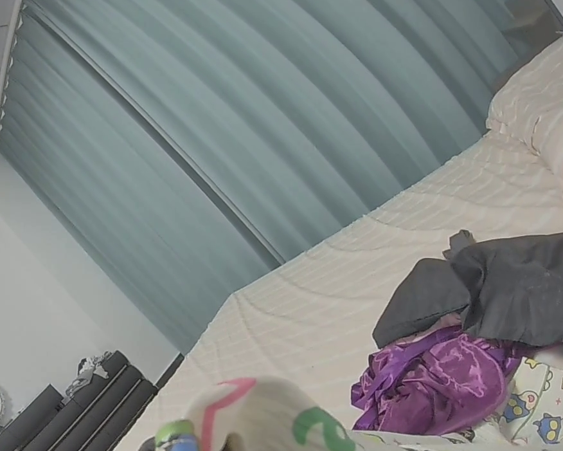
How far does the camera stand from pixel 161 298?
2.599 m

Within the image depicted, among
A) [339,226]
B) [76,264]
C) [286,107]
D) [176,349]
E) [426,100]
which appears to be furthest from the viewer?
[176,349]

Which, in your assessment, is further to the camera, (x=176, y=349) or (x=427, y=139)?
(x=176, y=349)

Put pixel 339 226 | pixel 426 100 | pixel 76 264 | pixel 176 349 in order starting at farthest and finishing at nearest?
pixel 176 349, pixel 76 264, pixel 339 226, pixel 426 100

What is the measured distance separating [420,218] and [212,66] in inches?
48.18

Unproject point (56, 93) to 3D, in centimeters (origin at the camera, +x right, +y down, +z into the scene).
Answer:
(-154.8, -102.0, 196.8)

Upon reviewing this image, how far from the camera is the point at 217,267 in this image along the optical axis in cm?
221.4

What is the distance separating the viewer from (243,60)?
1.559 m

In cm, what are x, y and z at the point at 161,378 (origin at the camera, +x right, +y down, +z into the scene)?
(-101.6, 137.2, 263.4)

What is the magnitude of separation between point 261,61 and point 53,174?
6.686 ft

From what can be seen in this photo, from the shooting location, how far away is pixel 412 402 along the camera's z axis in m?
0.441

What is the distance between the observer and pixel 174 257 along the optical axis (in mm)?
2317

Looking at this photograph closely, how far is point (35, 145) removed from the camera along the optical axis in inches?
90.42

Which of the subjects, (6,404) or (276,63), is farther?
(6,404)

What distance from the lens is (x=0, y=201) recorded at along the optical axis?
2.320m

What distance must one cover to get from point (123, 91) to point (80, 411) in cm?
238.7

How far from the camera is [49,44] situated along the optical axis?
70.29 inches

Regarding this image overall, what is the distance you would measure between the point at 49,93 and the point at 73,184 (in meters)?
0.766

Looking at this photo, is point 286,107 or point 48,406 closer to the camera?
point 286,107

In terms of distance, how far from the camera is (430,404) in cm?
43.2

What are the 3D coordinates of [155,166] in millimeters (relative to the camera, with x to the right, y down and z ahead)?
(-777, -386, 2002)

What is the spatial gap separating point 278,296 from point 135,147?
1.357 metres

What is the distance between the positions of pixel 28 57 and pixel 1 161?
1250 millimetres
